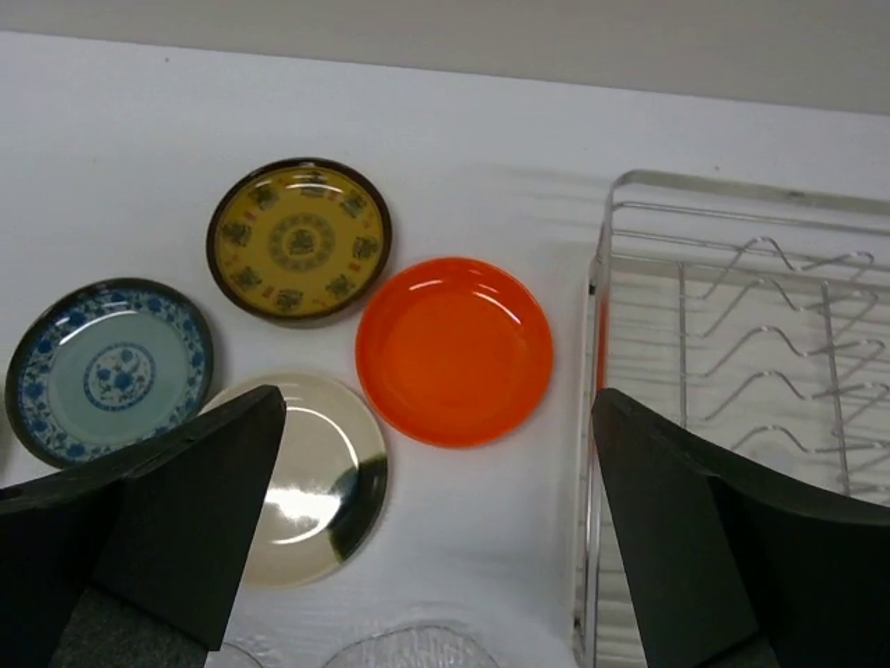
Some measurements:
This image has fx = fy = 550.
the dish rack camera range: 449 mm.
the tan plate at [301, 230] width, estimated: 151 mm.
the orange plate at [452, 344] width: 150 mm.
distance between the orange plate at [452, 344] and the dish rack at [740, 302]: 241 mm.
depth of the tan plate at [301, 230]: 465 mm.
